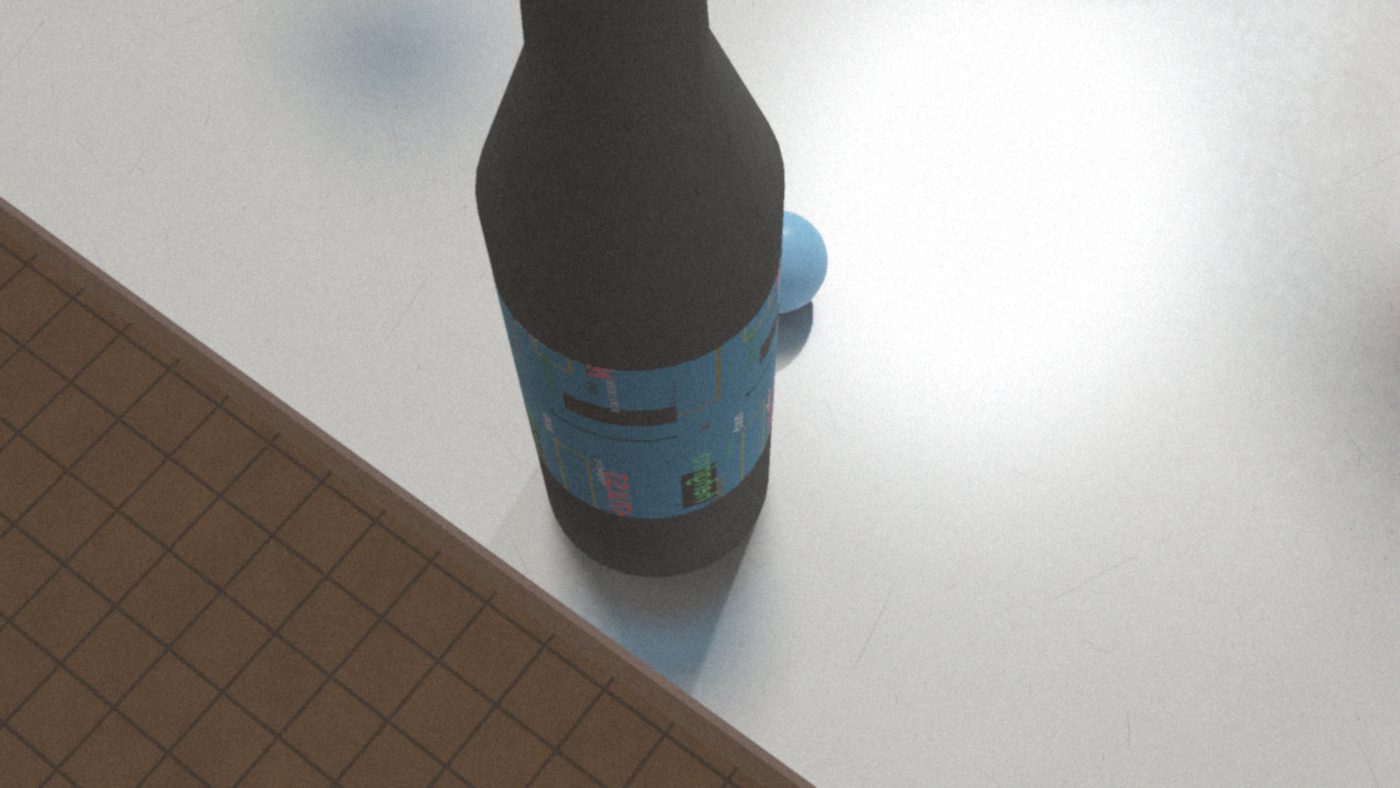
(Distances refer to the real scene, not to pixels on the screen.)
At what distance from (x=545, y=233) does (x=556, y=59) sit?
0.040 meters

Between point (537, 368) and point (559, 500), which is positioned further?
point (559, 500)

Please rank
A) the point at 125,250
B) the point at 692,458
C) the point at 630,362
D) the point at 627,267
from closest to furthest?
the point at 627,267
the point at 630,362
the point at 692,458
the point at 125,250

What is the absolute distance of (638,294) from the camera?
11.69 inches

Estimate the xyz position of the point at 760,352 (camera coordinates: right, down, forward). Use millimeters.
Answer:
(13, -9, 344)

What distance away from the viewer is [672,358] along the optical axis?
31.8 centimetres

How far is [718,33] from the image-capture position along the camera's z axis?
50.4cm

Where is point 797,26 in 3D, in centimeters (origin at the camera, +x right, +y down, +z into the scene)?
(3.0, -11.4, 50.5)

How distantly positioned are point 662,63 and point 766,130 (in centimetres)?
4.8

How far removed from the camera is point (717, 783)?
121.2 centimetres

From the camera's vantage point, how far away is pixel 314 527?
4.299 ft

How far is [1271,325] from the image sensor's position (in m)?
0.454

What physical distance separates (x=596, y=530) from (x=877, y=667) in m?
0.079

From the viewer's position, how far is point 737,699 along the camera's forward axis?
1.338 feet

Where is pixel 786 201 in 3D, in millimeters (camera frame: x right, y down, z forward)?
(25, -56, 475)

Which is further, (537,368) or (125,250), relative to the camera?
(125,250)

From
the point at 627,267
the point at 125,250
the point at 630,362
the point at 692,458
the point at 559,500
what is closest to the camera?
the point at 627,267

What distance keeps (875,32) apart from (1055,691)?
213 millimetres

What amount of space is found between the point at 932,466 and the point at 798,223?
0.246 ft

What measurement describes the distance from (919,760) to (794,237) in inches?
5.52

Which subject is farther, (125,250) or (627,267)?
(125,250)

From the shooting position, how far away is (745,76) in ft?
1.629

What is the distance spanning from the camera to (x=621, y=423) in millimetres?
342
